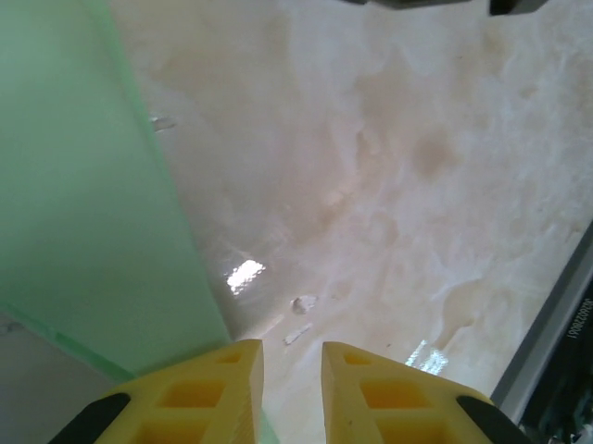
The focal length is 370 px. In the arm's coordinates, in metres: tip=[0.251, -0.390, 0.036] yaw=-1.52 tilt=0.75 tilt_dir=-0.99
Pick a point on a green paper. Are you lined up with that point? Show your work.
Green paper: pixel (102, 270)
Where the gripper would land, going straight down: (253, 334)
Offset right in the image ≈ -0.039 m
Offset up in the image ≈ 0.025 m
Image right, in the arm's axes = (cos(yaw), sin(yaw)) = (cos(-1.52), sin(-1.52)) = (0.051, -0.999)
Image up, in the arm's axes = (-sin(yaw), cos(yaw)) = (0.999, 0.051)
Move = offset right × image right + offset up × image up = -0.039 × (0.051, -0.999) + 0.025 × (0.999, 0.051) = (0.023, 0.040) m
Target = tip + move = (0.251, -0.390) + (0.023, 0.040) = (0.274, -0.350) m
Length of the move = √(0.023² + 0.040²) = 0.046 m
Lined up (within 0.02 m)? 0.046 ≥ 0.02, so no
